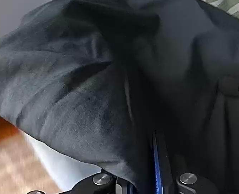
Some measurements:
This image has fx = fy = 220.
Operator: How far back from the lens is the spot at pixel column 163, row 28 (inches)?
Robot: Estimated at 7.1 in.
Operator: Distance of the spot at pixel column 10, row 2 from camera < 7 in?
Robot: nope
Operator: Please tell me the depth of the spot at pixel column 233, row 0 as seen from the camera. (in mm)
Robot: I'd say 459 mm.
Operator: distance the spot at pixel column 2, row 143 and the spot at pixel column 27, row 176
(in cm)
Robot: Close to 6.8 cm.
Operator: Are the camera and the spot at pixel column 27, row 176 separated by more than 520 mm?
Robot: nope
